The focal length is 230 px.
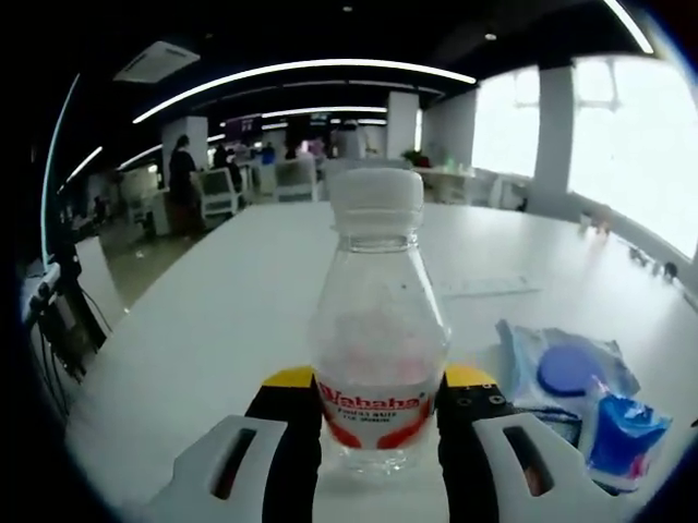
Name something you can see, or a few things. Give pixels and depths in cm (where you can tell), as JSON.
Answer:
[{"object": "clear plastic bottle", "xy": [378, 339]}, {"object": "white worktop", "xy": [207, 316], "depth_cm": 25.2}, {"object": "blue plastic packet", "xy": [624, 433]}, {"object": "round blue disc", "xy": [567, 368]}]

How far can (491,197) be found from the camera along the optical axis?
2447 mm

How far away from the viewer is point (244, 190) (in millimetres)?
2401

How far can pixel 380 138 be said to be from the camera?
15.936 ft

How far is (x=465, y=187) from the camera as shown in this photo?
2588 mm

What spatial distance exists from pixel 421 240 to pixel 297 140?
2.506 meters

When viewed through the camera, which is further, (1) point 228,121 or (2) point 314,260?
(1) point 228,121

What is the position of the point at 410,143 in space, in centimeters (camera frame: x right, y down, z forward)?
(90.7, -289.2, 475.5)

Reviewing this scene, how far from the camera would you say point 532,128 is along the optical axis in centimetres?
207.0

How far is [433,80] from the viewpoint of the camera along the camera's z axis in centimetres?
344.8

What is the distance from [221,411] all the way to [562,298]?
1.674ft

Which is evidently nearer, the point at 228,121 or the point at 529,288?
the point at 529,288

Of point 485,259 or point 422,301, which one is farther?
point 485,259

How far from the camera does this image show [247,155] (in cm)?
261.8

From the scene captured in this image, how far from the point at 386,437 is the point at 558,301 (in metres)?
0.393

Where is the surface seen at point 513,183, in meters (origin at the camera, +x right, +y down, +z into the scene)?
(1.657, -0.991, 2.213)

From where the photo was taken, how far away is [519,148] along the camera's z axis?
2.422 m

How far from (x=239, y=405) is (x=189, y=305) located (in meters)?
0.203
